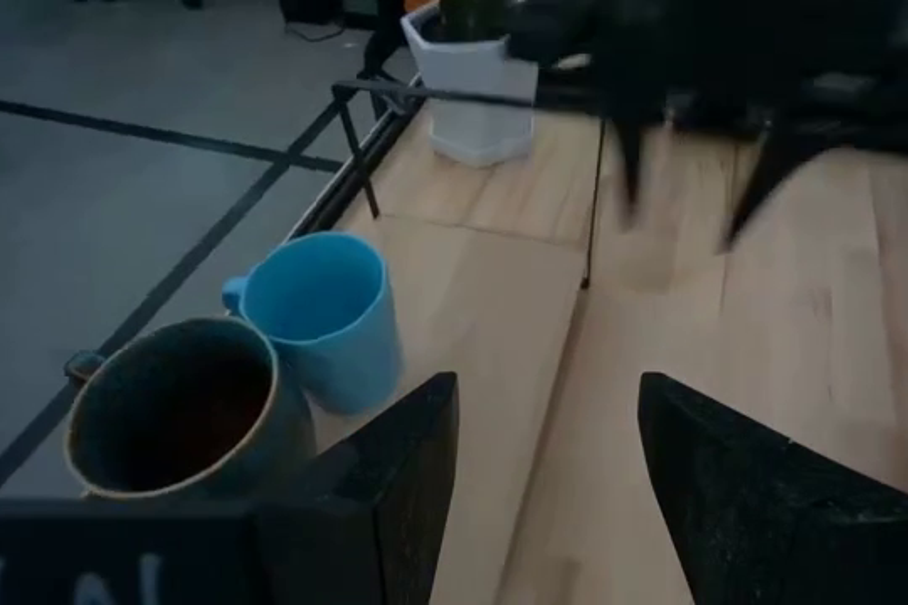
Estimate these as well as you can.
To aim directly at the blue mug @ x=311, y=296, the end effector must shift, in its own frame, down.
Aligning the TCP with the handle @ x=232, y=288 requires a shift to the left.
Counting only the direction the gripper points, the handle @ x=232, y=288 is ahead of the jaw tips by 22.5cm.
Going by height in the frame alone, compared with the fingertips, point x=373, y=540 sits lower.
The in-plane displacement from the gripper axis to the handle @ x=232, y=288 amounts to 18.3cm left and 4.9cm down.
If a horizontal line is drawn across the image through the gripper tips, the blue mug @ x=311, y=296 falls above it.
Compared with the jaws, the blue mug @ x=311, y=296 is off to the left.
